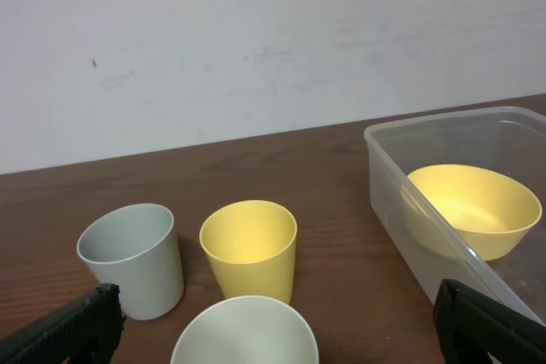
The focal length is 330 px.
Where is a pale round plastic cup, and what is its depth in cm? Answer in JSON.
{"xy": [250, 330], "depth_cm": 21.2}
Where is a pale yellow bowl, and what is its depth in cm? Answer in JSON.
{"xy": [489, 207], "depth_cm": 34.3}
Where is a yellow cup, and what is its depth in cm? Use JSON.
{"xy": [247, 234], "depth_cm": 30.0}
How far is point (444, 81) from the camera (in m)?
0.583
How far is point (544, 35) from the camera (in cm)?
56.1
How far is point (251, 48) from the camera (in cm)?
51.7
